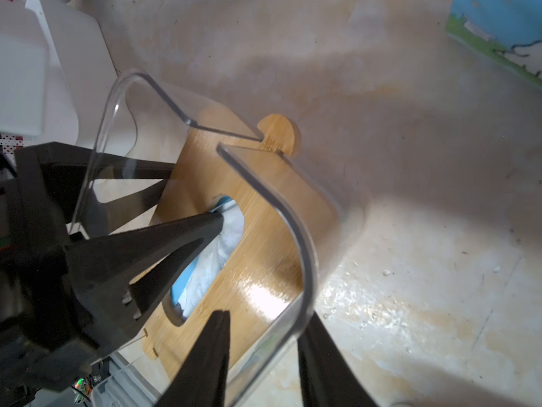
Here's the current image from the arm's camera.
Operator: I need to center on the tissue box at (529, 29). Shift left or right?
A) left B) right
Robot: B)
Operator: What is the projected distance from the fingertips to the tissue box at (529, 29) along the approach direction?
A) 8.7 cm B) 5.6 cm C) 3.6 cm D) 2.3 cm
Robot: C)
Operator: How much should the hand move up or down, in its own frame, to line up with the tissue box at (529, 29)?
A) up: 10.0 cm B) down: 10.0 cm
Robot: A)
